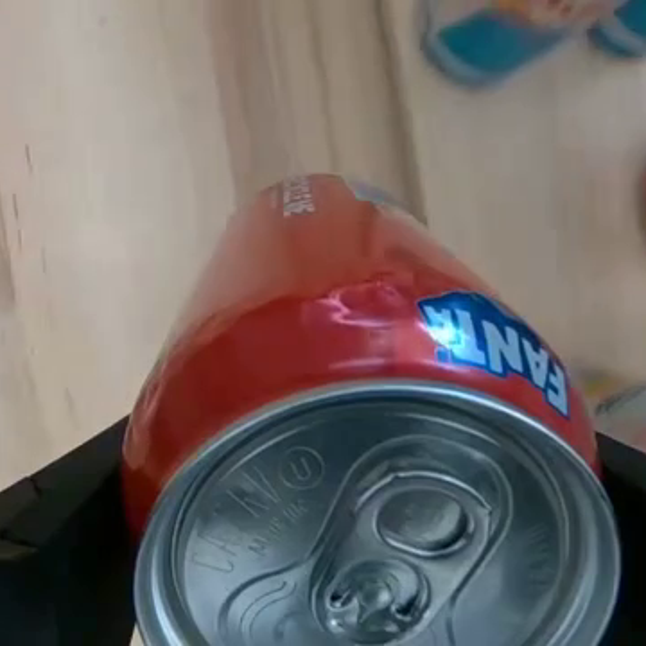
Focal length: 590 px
> Should a gripper that must stay clear of the red Fanta can at x=366, y=503 avoid moving right from the blue can at x=623, y=42, as seen by the camera? Answer in JSON.
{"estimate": "no"}
> The gripper is over the red Fanta can at x=366, y=503 and must go to the blue can at x=623, y=42. Which way across the image should it move, left or right? Answer in JSON.
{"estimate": "right"}
> Were the photo printed and hung upside down on a wall, which of the blue can at x=623, y=42 or the red Fanta can at x=366, y=503 would be seen nearer the ceiling? Answer in JSON.
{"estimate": "the red Fanta can"}
> In 'the red Fanta can at x=366, y=503 is ___ the camera than the blue can at x=623, y=42', which phrase, closer to or farther from, would make the sentence wrong? Answer in JSON.
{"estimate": "farther from"}
